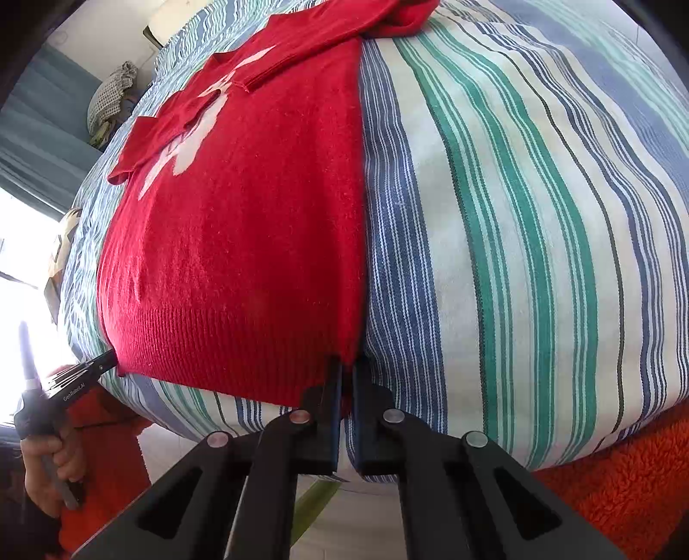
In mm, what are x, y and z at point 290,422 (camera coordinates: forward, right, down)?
(74, -17, 39)

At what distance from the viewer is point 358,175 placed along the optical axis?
0.378 ft

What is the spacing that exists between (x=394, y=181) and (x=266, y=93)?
5.80 inches

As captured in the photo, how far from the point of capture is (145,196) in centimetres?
19.4

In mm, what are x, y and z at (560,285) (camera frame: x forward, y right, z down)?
(78, 82, -4)

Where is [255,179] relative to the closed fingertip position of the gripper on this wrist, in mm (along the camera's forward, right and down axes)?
(2, -52, -101)

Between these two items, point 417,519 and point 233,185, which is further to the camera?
point 233,185

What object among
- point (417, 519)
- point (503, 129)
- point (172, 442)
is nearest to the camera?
point (417, 519)

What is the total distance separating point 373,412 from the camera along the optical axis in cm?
8.2

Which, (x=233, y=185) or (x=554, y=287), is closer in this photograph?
(x=554, y=287)

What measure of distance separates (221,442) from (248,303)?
67mm

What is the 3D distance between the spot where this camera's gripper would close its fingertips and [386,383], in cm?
2.8

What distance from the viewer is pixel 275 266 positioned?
4.61 inches

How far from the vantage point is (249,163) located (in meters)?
0.136

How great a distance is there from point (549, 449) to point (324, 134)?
0.193 meters

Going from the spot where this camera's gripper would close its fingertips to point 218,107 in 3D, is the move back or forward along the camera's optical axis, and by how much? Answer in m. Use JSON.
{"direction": "forward", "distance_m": 0.057}

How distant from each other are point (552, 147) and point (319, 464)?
6.25 inches

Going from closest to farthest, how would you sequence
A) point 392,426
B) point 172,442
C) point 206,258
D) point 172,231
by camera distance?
point 392,426
point 206,258
point 172,231
point 172,442

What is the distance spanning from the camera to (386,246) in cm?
10.4

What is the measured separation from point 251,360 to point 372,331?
0.195ft

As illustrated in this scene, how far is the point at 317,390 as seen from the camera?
93mm

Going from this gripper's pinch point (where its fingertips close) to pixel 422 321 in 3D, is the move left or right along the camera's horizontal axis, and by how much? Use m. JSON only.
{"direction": "right", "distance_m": 0.027}

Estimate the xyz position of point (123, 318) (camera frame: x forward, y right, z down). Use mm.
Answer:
(167, -190, 18)

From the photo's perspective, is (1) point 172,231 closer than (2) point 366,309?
No

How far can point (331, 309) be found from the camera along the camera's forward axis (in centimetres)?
11.0

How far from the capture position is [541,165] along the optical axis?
3.28 inches

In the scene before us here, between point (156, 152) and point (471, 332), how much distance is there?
1.208 ft
